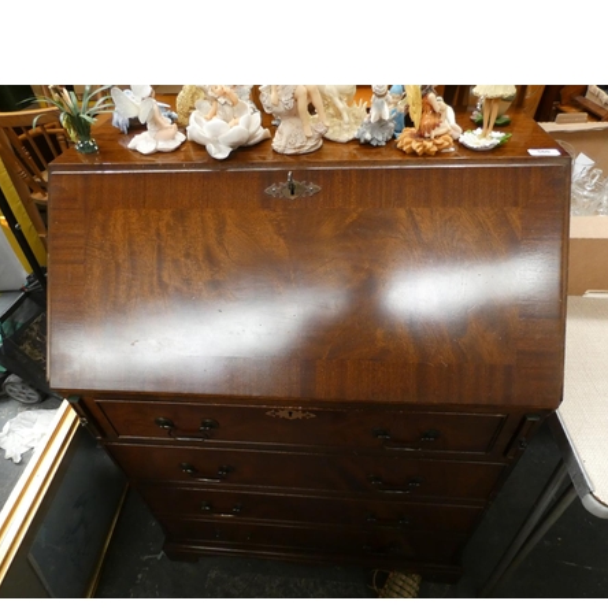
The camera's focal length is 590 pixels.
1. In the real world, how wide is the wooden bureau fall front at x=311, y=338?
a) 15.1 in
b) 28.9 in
b
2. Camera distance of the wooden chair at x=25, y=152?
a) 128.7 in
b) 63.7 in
b
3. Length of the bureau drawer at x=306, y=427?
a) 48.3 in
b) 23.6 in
b
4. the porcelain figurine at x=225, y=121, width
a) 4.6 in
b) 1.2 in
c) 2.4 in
a
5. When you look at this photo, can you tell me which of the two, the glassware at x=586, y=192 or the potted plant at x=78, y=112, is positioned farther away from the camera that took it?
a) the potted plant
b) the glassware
b
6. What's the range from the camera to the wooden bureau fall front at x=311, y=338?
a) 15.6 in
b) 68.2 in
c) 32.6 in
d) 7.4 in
c
